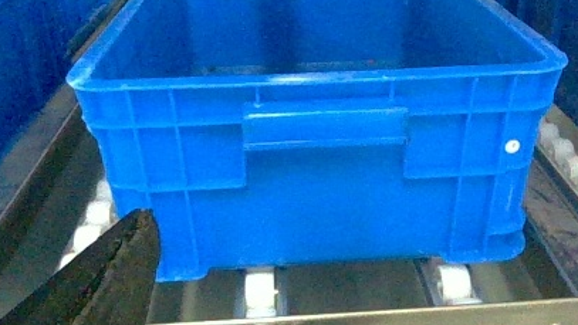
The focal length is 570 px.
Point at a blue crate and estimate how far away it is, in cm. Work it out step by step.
Pixel: (306, 105)
Opposite edges: (87, 122), (553, 93)
Apparent size = √((553 - 87)² + (122 - 93)²) = 467 px
Actual size ≈ 30.8 cm
Depth = focal length · actual size / apparent size = 570 · 30.8 / 467 = 37.6 cm
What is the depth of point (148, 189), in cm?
38.9
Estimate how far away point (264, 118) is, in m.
0.35
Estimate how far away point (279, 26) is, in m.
0.79
